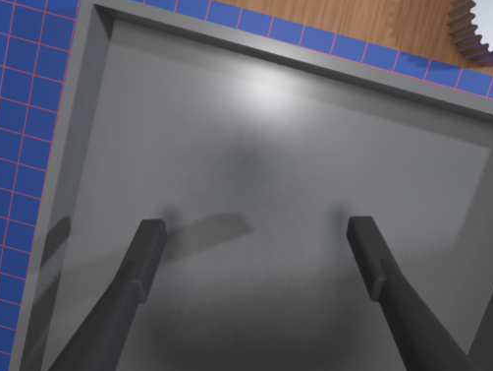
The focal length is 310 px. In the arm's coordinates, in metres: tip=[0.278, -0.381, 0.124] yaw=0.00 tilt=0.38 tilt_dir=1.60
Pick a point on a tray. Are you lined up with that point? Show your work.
Tray: pixel (279, 211)
Spot straight below the gripper: (256, 207)
Offset right in the picture ≈ 0.012 m
Offset up in the picture ≈ -0.002 m
Picture right, in the arm's axes = (cos(yaw), sin(yaw)) = (cos(0.00), sin(0.00)) = (1.000, 0.000)
Picture up, in the arm's axes = (-sin(yaw), cos(yaw)) = (0.000, 1.000)
Move = offset right × picture right + offset up × picture up = 0.012 × (1.000, 0.000) + (-0.002) × (0.000, 1.000) = (0.012, -0.002) m
Goal = tip + move = (0.278, -0.381) + (0.012, -0.002) = (0.290, -0.383) m
Distance to move = √(0.012² + (-0.002)²) = 0.012 m
Lined up (within 0.02 m)? 0.012 < 0.02, so yes
